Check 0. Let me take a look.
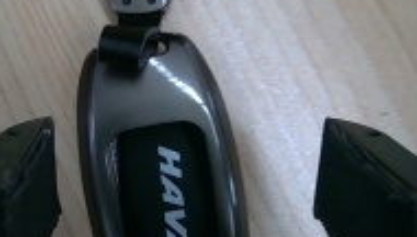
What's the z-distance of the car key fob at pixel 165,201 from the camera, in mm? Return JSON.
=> {"result_mm": 122}
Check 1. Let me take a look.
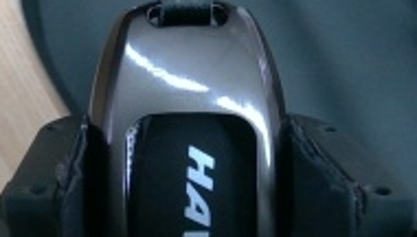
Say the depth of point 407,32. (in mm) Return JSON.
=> {"result_mm": 208}
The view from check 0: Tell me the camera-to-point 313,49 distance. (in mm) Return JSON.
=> {"result_mm": 145}
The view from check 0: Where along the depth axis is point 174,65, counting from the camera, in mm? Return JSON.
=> {"result_mm": 122}
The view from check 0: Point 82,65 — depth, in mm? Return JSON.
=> {"result_mm": 137}
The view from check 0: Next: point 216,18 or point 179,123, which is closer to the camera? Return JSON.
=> {"result": "point 179,123"}
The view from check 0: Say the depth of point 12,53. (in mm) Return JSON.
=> {"result_mm": 134}
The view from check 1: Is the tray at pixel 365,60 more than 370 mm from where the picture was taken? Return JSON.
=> {"result": false}
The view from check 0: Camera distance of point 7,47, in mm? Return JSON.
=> {"result_mm": 134}
